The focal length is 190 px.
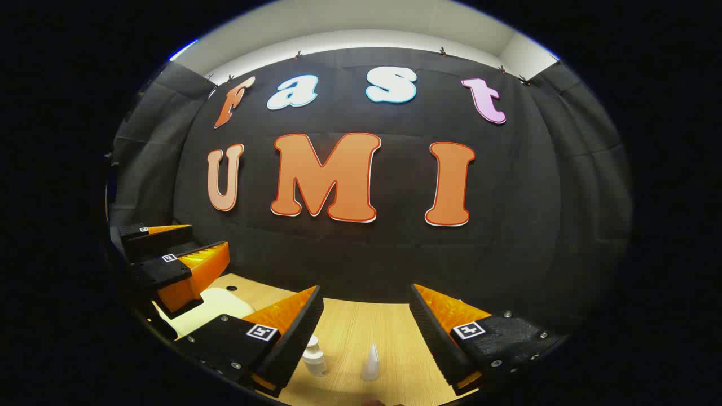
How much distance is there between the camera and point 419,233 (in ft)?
1.90

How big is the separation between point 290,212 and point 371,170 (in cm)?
32.0

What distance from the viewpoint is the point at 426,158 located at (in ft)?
1.83

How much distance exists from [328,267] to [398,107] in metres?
0.71

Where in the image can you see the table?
(361, 321)

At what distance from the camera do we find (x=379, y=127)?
56.2 centimetres

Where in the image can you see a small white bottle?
(314, 355)

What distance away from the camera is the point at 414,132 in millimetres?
555

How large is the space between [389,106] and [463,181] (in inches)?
15.78

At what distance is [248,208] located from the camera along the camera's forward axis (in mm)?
612

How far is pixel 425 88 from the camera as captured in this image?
53.5cm

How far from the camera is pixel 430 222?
57.0 centimetres

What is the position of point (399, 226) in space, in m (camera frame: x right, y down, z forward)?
(0.120, 0.069, 0.580)

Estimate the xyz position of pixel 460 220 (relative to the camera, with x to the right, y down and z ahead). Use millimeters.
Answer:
(338, 47, 563)

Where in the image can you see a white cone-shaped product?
(370, 362)

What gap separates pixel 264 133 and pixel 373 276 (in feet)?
2.48

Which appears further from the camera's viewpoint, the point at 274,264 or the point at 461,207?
the point at 274,264

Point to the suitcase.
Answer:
(208, 307)

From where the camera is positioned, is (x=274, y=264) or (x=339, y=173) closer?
(x=339, y=173)

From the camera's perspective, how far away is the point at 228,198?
24.26 inches

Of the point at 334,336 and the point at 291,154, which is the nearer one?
the point at 334,336
